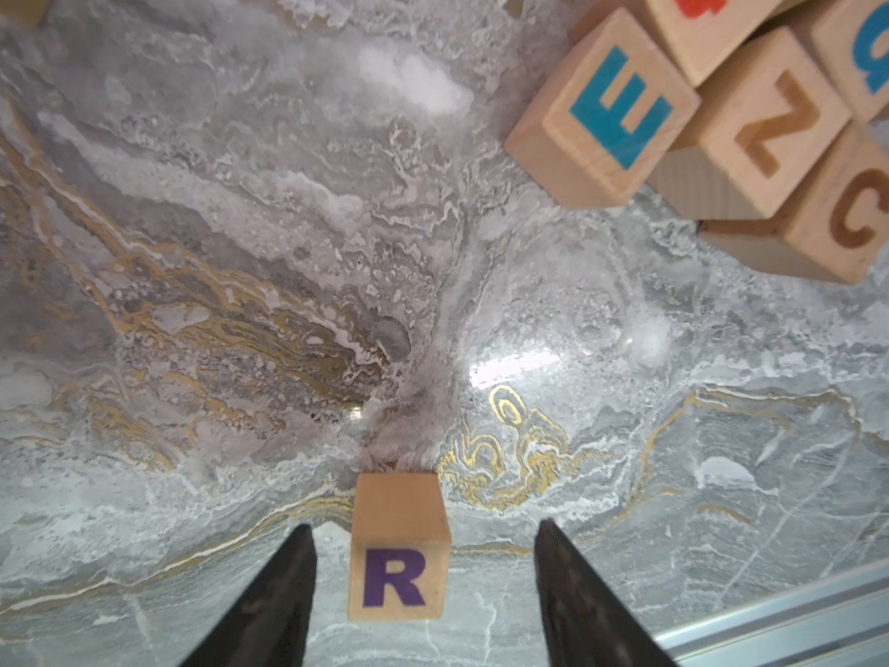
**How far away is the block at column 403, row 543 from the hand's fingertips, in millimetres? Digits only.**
16

